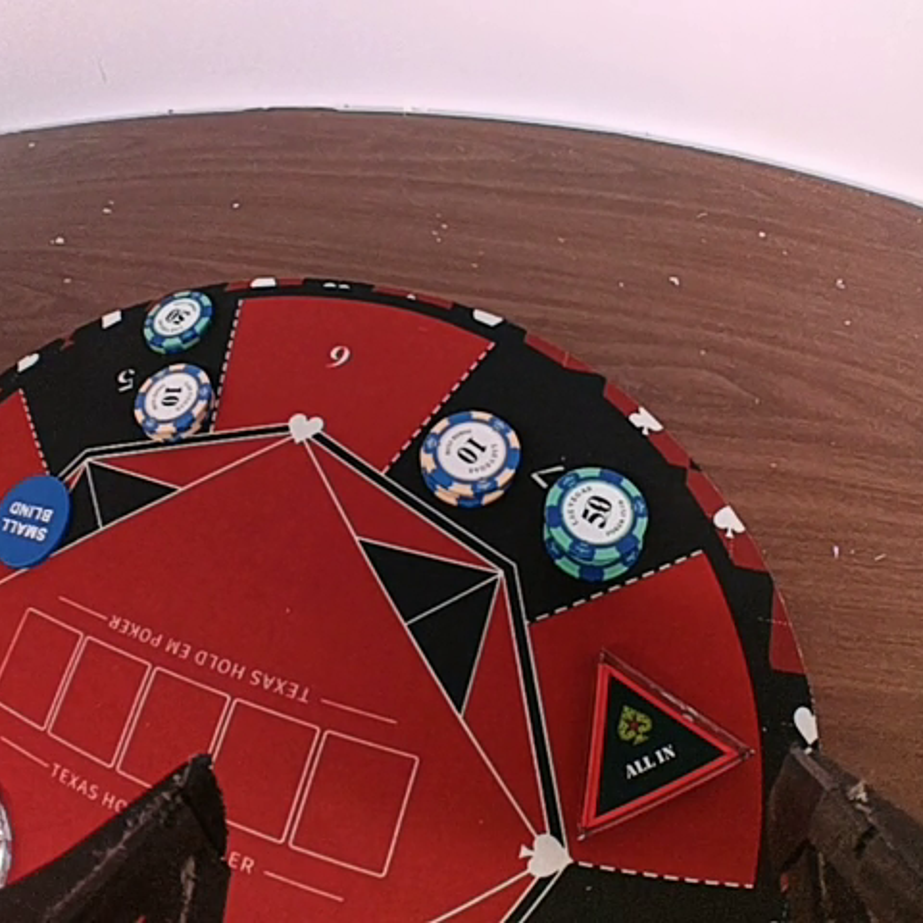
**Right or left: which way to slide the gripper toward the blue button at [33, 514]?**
Left

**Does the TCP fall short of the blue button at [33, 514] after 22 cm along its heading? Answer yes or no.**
No

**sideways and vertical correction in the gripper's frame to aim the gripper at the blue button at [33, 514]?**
Left by 21.8 cm and down by 3.9 cm

